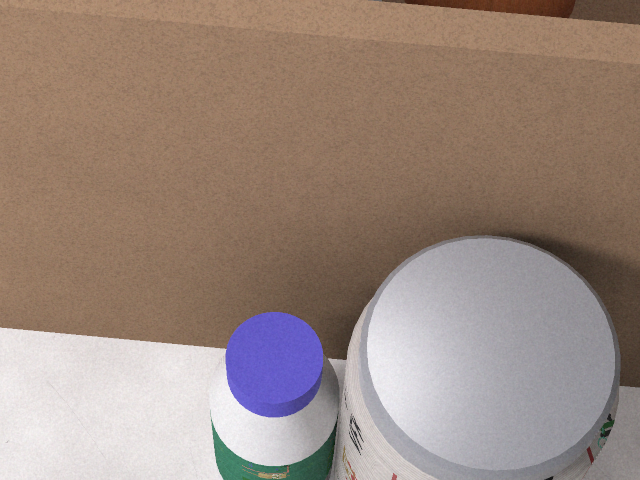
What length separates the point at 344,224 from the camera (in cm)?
47.9

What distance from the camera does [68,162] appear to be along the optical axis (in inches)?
18.03

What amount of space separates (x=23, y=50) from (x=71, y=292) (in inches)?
6.28

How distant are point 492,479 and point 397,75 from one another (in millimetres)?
119

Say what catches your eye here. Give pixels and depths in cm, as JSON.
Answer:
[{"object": "jar", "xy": [479, 369], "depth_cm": 44.4}]

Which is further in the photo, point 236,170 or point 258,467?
point 258,467

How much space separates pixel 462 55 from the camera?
38.7 centimetres

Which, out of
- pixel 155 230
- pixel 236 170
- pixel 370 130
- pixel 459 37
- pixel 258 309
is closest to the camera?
pixel 459 37

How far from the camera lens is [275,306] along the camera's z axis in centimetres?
54.2

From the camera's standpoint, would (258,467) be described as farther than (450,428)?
Yes

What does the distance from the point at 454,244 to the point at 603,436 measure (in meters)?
0.072

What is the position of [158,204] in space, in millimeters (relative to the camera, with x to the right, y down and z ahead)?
(-50, -11, 478)

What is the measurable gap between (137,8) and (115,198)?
103 millimetres

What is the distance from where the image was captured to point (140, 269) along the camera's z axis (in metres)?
0.524

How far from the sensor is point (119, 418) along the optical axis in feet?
1.869

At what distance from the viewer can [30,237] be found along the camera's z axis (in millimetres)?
508

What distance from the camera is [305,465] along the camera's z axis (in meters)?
0.507

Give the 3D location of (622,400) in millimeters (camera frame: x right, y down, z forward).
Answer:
(114, 61, 578)
